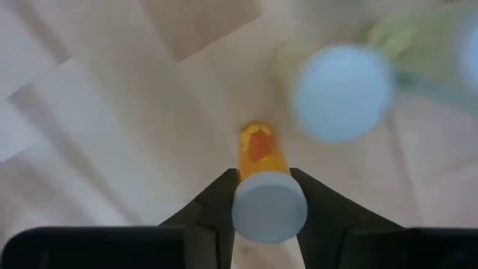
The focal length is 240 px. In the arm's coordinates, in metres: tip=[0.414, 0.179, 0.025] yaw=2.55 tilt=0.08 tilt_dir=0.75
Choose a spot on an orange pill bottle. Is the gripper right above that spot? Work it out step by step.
Orange pill bottle: pixel (263, 161)
Going straight down, the gripper lands at: (264, 177)
Offset right in the image ≈ -0.002 m
Offset up in the image ≈ 0.017 m
Image right, in the arm's axes = (cos(yaw), sin(yaw)) = (cos(2.55), sin(2.55)) = (-0.830, 0.558)
Image up, in the arm's axes = (-sin(yaw), cos(yaw)) = (-0.558, -0.830)
Move = offset right × image right + offset up × image up = -0.002 × (-0.830, 0.558) + 0.017 × (-0.558, -0.830) = (-0.008, -0.015) m
Goal = tip + move = (0.414, 0.179) + (-0.008, -0.015) = (0.406, 0.164) m
Distance to move = √((-0.008)² + (-0.015)²) = 0.017 m
Lined up (within 0.02 m)? 0.017 < 0.02, so yes
